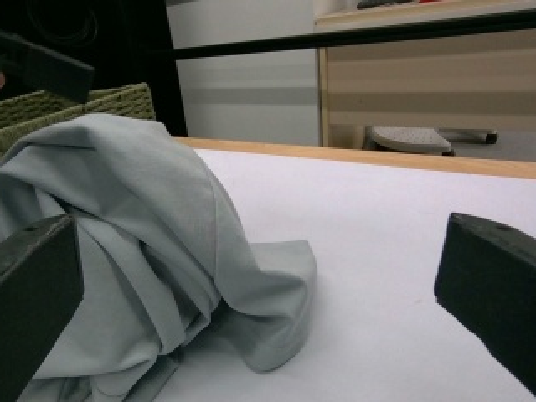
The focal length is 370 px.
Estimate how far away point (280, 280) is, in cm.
22.2
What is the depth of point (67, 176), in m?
0.200
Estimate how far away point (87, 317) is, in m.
0.202
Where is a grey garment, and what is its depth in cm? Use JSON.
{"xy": [101, 168], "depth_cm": 20.0}
